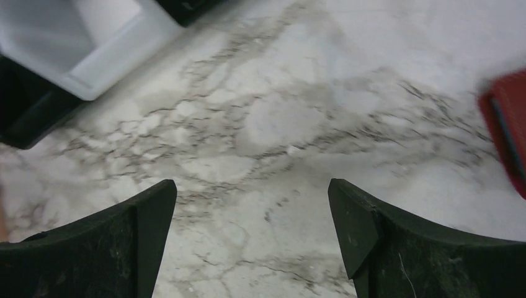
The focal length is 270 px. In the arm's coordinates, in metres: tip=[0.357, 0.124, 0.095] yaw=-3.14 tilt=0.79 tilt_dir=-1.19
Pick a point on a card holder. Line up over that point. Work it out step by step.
Card holder: pixel (503, 102)
Spot straight below the gripper: (290, 158)
Gap right in the image ~ 0.132 m
Gap up in the image ~ 0.044 m
Image right, in the arm's axes = (cos(yaw), sin(yaw)) = (cos(-3.14), sin(-3.14)) = (-1.000, -0.002)
Image up, in the arm's axes = (-sin(yaw), cos(yaw)) = (0.002, -1.000)
Move = gap right * image right + gap up * image up = 0.132 * (-1.000, -0.002) + 0.044 * (0.002, -1.000) = (-0.132, -0.044) m
Goal = tip + move = (0.357, 0.124) + (-0.132, -0.044) = (0.225, 0.080) m
Length of the move = sqrt((-0.132)**2 + (-0.044)**2) = 0.139 m
Lined up before moving (within 0.02 m)? 0.139 >= 0.02, so no
